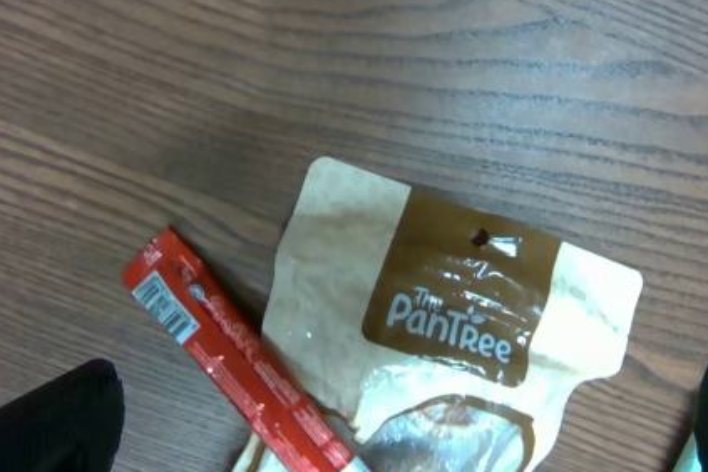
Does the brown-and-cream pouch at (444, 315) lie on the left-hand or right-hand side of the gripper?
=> right
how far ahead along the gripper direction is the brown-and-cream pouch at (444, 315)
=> 10.6 cm
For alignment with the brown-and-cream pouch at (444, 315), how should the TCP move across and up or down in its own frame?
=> 1.8 cm right; 6.7 cm down
